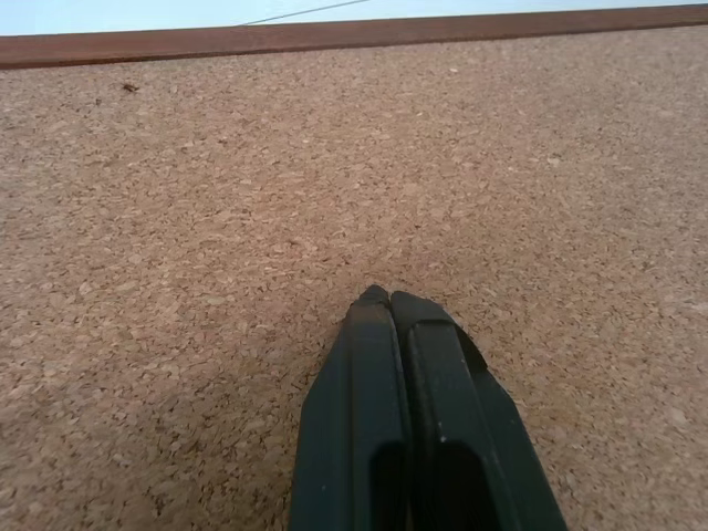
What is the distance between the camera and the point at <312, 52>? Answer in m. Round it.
0.17 metres
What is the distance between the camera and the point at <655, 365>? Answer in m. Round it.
0.10 metres
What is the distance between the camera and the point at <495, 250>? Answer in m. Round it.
0.12 metres
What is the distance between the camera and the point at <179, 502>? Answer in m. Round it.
0.08 metres
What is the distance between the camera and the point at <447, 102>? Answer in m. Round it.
0.16 metres
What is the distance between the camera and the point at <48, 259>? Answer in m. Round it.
0.10 metres
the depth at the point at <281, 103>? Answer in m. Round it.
0.15 metres
